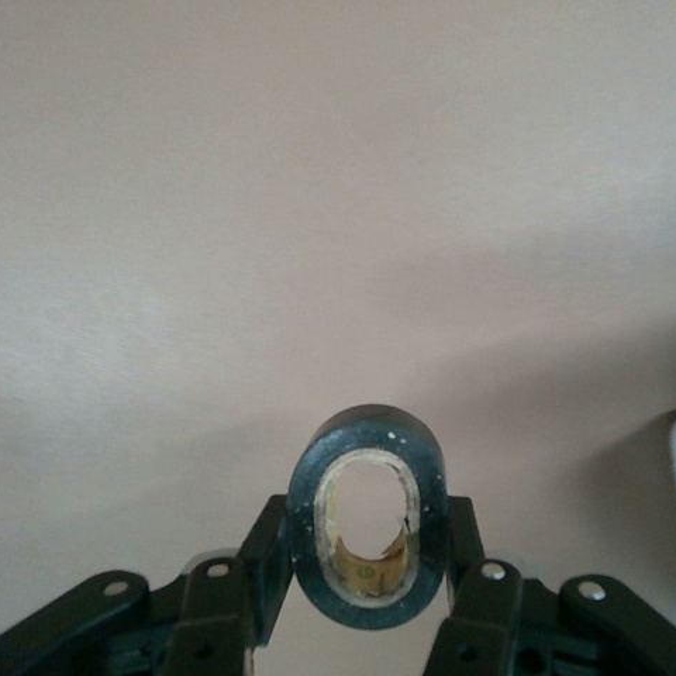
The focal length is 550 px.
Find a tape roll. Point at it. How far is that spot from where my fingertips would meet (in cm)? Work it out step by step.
Where the fingertips would meet: pixel (368, 550), depth ~ 16.4 cm
Tape roll: pixel (362, 592), depth ~ 14.2 cm
Forward = object depth - fingertip depth = 14.2 - 16.4 = -2.2 cm
Right of the fingertips ~ 0.0 cm
Down from the fingertips ~ 0.3 cm
Distance = sqrt(forward**2 + right**2 + down**2) = sqrt((-2.2)**2 + 0.0**2 + 0.3**2) = 2.2 cm
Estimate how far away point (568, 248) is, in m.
0.271
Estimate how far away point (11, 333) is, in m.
0.255
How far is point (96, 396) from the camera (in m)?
0.260
